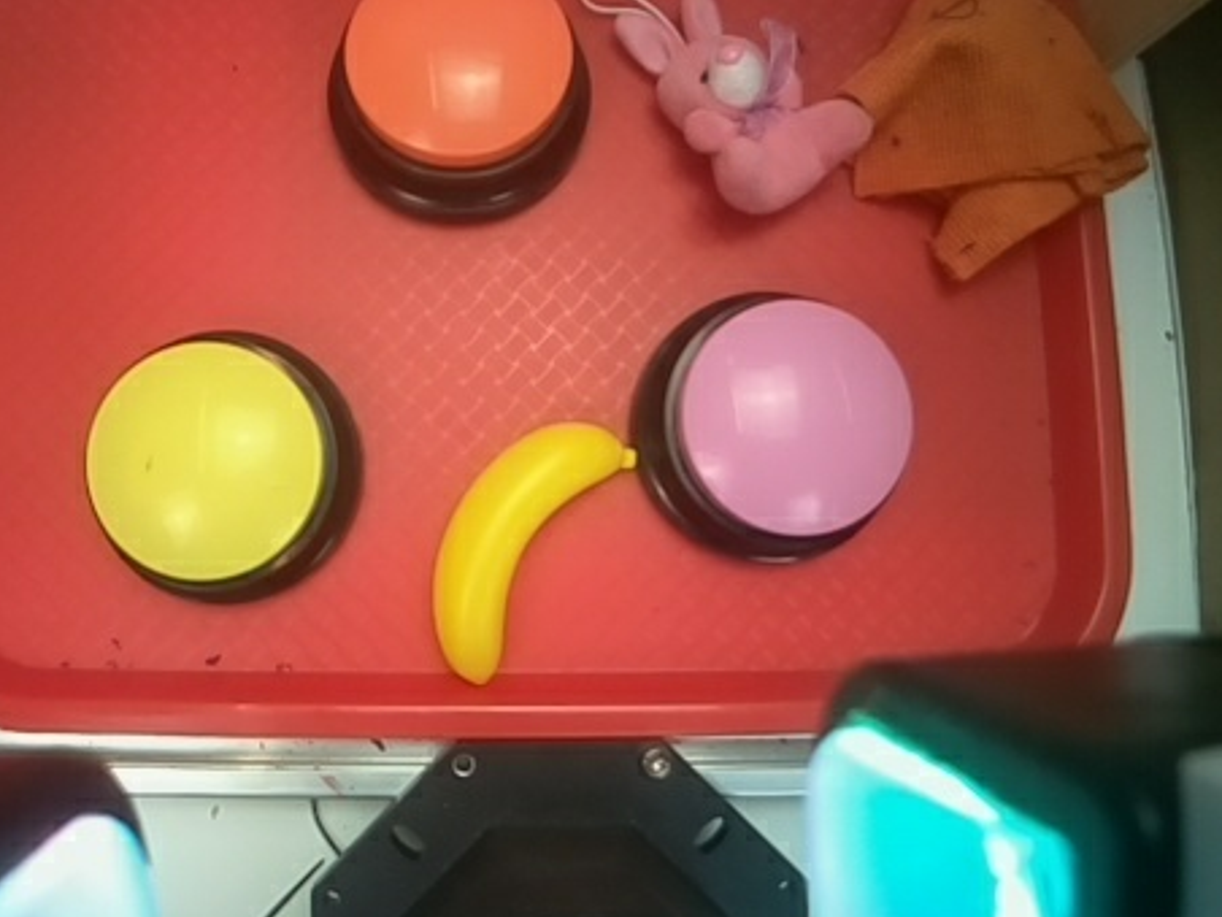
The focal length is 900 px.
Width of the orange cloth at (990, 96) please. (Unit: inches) 3 in
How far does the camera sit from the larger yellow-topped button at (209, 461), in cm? 26 cm
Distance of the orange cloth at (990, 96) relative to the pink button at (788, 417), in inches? 5 in
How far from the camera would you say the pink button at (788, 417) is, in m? 0.26 m
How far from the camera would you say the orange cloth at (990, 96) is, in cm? 27 cm
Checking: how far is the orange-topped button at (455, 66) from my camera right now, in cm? 27 cm
